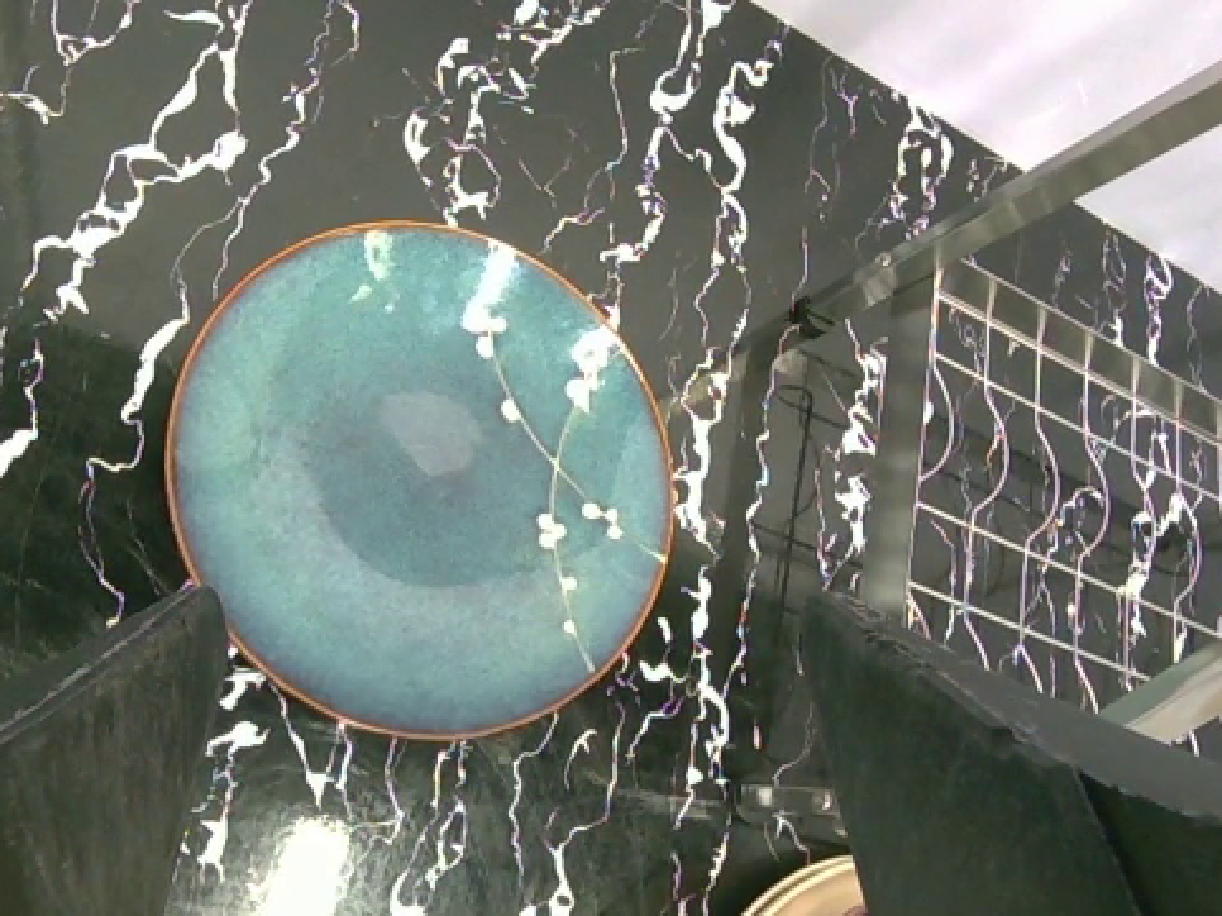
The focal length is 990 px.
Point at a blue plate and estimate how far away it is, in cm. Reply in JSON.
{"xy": [418, 456], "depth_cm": 42.0}
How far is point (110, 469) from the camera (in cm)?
37.7
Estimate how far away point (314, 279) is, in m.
0.400
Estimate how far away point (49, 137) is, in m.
0.395
